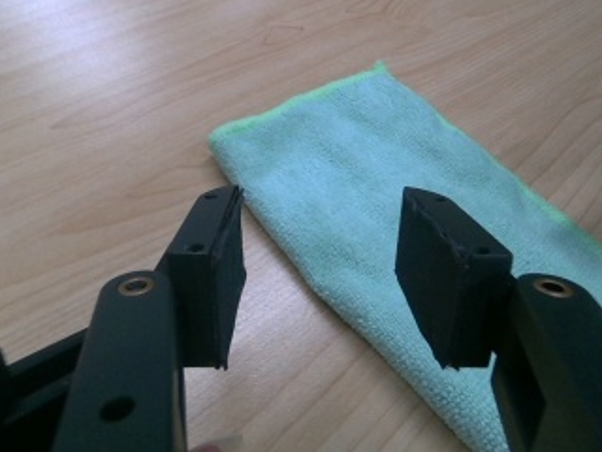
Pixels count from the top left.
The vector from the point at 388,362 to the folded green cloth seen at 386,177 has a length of 8.5 cm.
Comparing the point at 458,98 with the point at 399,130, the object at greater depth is the point at 458,98.
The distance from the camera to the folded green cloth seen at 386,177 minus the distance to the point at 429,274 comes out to 11.0 cm.
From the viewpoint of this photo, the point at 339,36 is 25.7 cm away.
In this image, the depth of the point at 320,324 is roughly 16.0 cm.
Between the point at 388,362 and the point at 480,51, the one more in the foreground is the point at 388,362.
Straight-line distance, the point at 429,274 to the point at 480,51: 24.0 cm.
